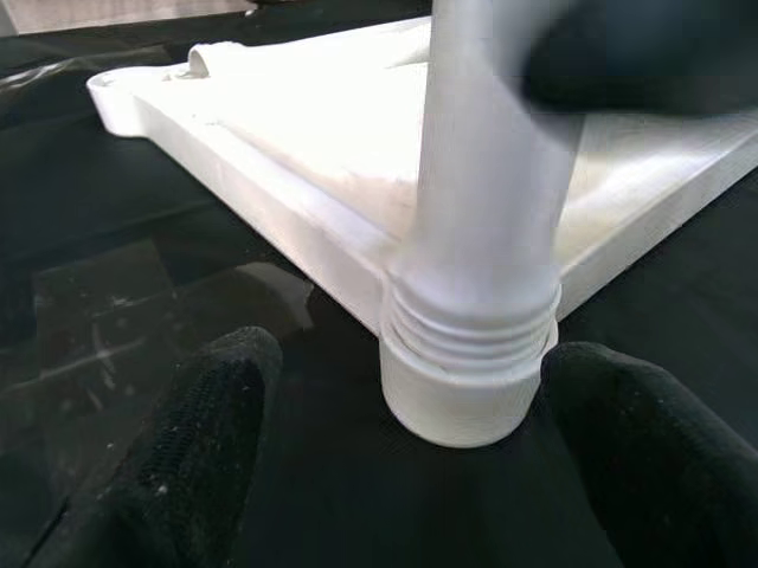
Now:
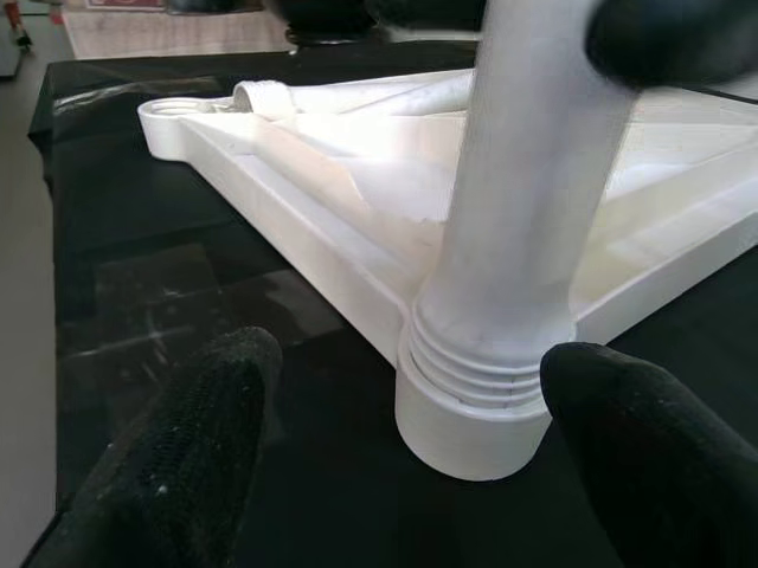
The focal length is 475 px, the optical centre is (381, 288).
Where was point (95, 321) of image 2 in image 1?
[33, 343]
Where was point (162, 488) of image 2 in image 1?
on the gripper
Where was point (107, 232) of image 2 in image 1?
[46, 235]
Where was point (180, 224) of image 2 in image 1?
[129, 218]
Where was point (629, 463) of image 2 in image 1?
on the gripper
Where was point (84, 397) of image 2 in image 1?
[19, 438]
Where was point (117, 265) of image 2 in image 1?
[59, 273]
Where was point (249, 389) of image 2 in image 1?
on the gripper
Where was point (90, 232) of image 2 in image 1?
[27, 236]
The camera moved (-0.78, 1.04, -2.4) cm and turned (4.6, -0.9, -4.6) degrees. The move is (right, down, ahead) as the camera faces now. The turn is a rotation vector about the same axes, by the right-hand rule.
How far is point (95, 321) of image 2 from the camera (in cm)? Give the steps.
Same point in image 1: (33, 343)
Lens distortion: small
Corrected for the turn = (33, 343) rotated by (-4.6, 0.9, 4.6) degrees = (36, 353)
Disparity in x = 36 − 95 = -59 px
Pixels from centre = 36 − 381 = -345 px
Depth = (focal length × move right − pixels from centre × move ahead) / disparity = (475 × (-0.78) − (-345) × (-2.4)) / (-59) = (-370.5 − 828) / (-59) = -1198.5 / (-59) = 20.3 cm
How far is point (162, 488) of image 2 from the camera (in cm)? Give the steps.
Same point in image 1: it moves with the camera, so can't triangulate
Estimated depth ≈ 5.8 cm
